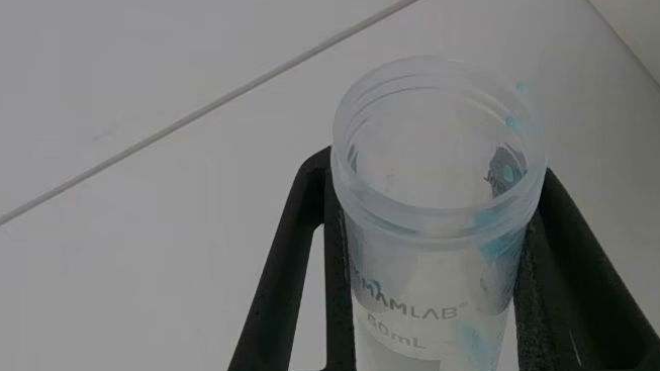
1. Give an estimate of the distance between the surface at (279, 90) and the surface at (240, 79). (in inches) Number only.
1.1
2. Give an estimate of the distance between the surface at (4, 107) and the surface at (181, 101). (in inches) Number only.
4.7
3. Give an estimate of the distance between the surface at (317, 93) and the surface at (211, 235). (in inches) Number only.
4.2
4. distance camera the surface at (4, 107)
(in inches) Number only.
17.3
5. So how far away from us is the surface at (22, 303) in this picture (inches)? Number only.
15.4
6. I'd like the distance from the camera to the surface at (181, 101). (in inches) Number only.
16.5
